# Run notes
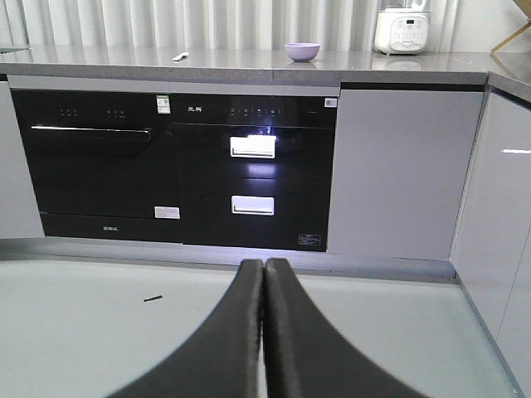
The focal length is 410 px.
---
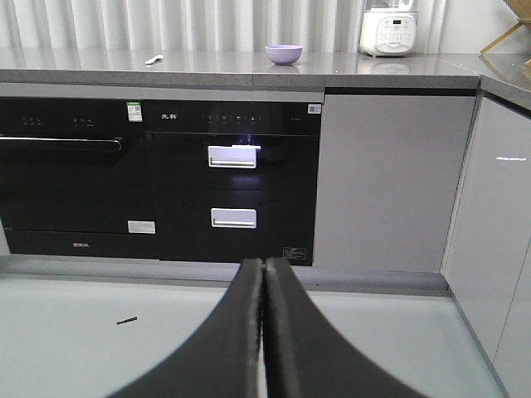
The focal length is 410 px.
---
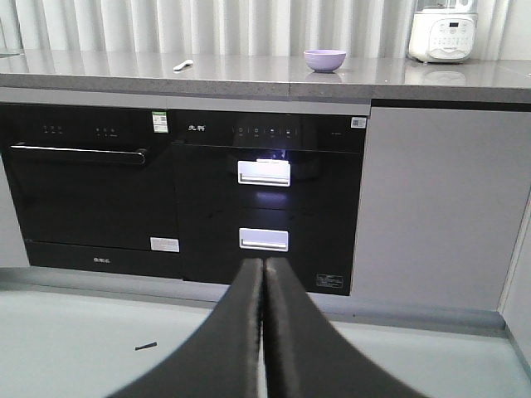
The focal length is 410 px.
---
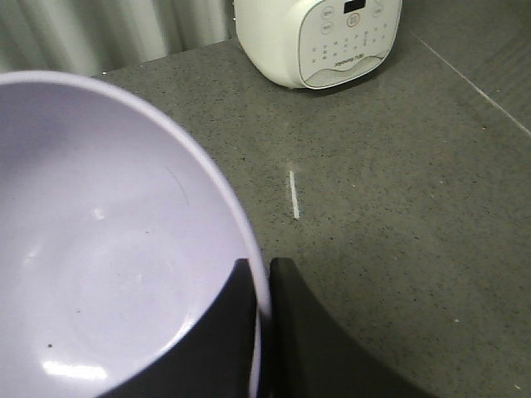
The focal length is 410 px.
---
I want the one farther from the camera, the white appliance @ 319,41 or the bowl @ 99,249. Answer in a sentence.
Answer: The white appliance is the farther one.
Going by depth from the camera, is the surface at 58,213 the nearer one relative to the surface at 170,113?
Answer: Yes
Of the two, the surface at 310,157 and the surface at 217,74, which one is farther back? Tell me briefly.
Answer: The surface at 217,74, by depth.
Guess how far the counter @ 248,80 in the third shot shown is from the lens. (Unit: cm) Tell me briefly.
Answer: Somewhere near 116 centimetres.
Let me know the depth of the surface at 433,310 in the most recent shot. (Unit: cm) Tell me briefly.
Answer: Roughly 40 centimetres.
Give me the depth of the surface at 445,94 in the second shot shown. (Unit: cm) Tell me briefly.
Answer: About 126 centimetres from the camera.
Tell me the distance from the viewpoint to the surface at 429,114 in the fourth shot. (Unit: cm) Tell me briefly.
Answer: Around 56 centimetres.
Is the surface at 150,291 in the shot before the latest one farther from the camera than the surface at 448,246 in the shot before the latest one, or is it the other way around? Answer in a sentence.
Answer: It's the surface at 150,291 in the shot before the latest one.
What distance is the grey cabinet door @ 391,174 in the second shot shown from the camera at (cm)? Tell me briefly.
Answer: Approximately 138 centimetres.
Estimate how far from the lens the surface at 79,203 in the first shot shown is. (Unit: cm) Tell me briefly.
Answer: Estimated at 167 centimetres.
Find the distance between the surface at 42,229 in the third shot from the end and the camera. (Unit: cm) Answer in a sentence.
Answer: That's 158 centimetres.
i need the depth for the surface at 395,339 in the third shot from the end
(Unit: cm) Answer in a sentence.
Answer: Its depth is about 136 centimetres.
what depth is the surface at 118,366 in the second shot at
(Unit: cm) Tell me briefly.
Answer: Roughly 127 centimetres.
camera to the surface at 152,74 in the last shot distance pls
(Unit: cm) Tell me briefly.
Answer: 67 centimetres from the camera.
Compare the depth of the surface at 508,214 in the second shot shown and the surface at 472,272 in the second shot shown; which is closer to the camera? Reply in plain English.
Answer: Should be the surface at 508,214 in the second shot shown.
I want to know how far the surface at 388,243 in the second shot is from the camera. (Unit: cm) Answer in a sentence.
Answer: Its depth is about 148 centimetres.
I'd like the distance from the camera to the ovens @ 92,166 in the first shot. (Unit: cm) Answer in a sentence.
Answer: I'd estimate 159 centimetres.
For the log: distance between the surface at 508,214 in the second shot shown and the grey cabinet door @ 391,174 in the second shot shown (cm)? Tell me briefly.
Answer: approx 39 centimetres
